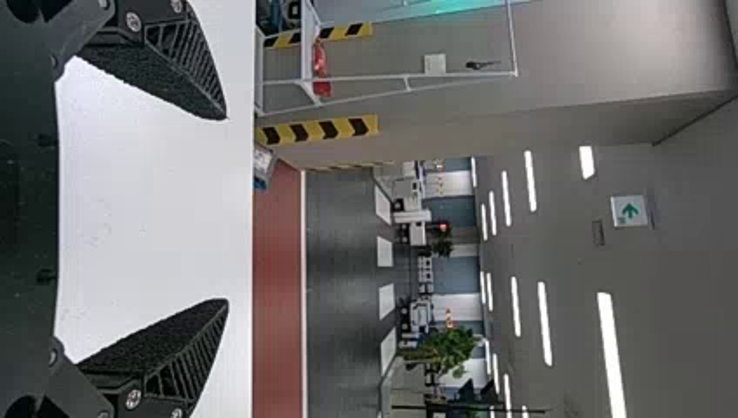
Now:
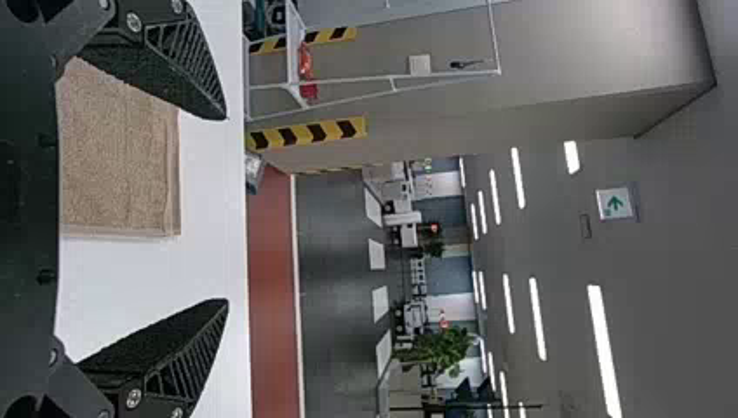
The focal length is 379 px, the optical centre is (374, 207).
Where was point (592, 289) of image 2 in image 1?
[602, 297]
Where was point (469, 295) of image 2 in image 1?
[475, 295]
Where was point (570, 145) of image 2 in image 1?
[585, 150]
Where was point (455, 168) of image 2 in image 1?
[466, 167]
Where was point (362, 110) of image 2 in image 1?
[375, 108]
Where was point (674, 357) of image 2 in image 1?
[685, 371]
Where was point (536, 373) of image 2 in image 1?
[542, 378]
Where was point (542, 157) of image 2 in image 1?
[556, 160]
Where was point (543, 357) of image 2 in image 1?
[549, 363]
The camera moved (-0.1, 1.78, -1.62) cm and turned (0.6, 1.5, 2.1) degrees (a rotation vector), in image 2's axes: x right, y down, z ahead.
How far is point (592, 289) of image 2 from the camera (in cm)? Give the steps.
Same point in image 1: (602, 297)
Lens distortion: small
With the camera's turn undone = (602, 297) rotated by (-0.6, -1.5, -2.1) degrees = (592, 292)
Disparity in y = 292 − 289 = 3 px, too small to triangulate
Depth ≈ 373.2 cm
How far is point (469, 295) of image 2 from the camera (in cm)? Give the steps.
Same point in image 1: (475, 295)
Lens distortion: small
With the camera's turn undone = (475, 295) rotated by (-0.6, -1.5, -2.1) degrees = (468, 295)
Disparity in x = 468 − 469 = -1 px, too small to triangulate
Depth ≈ 1193.6 cm
